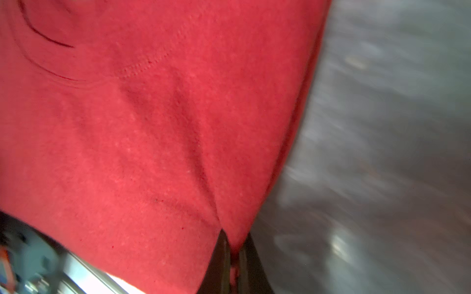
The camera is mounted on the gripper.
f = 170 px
> What is the up/down distance the TCP must travel in the tool frame to align with the cloth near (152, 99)? [centimeters] Return JSON. Positive means up.
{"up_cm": 6.6}
> The gripper needs to line up with the cloth; what side-to-side move does that take? [centimeters] Return JSON. Count left as positive.
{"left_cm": 5.0}
> Along the approach direction, how far is the cloth past the fingertips? [centimeters] Return JSON.
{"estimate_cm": 3.9}
